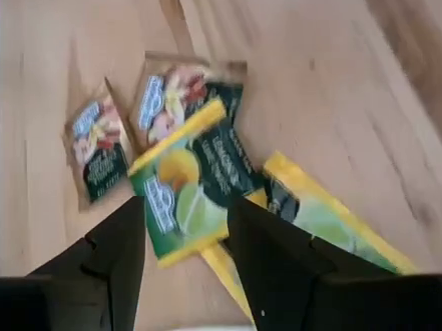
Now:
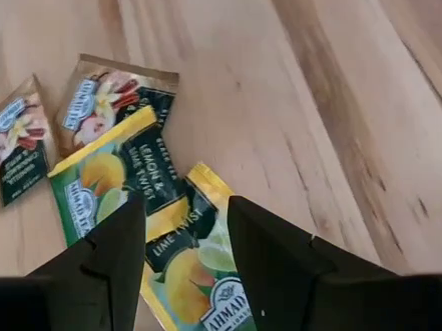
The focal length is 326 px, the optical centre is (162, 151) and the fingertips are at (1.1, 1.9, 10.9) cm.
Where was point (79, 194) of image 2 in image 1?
[157, 190]
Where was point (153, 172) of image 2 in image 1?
[227, 164]
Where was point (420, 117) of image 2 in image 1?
out of view
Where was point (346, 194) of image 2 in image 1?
out of view
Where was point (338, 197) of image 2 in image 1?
[441, 182]
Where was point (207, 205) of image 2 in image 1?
[286, 195]
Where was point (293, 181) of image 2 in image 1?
[383, 166]
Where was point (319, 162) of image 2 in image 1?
[415, 143]
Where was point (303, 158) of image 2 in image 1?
[394, 140]
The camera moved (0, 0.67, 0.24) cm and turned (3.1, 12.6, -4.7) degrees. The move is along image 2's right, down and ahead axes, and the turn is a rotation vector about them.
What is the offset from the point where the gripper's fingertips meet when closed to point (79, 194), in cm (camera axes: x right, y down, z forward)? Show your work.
Same point in image 1: (157, 190)
Lens distortion: small
Without the rotation = (157, 190) rotated by (-3.1, -12.6, 4.7) degrees = (79, 206)
Parallax in y = 206 − 194 = 12 px
Pixels from centre = 206 − 151 = 55 px
Depth = (focal length × move down − pixels from centre × move ahead) ÷ parallax = (326 × 0.67 − 55 × 0.24) ÷ 12 = (218.42 − 13.2) ÷ 12 = 205.22 ÷ 12 = 17.1 cm
Right of the camera = (x − centre x) × depth ÷ focal length = (79 − 162) × 17.1 ÷ 326 = -4.4 cm
Down from the camera = (y − centre y) × depth ÷ focal length = (194 − 151) × 17.1 ÷ 326 = 2.3 cm
From the fingertips = (right, down, depth) − fingertips = (-4.4, 2.3, 17.1) − (1.1, 1.9, 10.9) = (-5.5, 0.4, 6.2) cm
Is that point where the fingertips would close? no
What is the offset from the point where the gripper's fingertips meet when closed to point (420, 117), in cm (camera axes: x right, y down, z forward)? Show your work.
Same point in image 1: out of view, so can't triangulate
Depth ≈ 13.5 cm
Right of the camera ≈ 10.9 cm
Down from the camera ≈ -1.4 cm
From the fingertips = (right, down, depth) − fingertips = (10.9, -1.4, 13.5) − (1.1, 1.9, 10.9) = (9.8, -3.3, 2.6) cm
Is that point where the fingertips would close? no
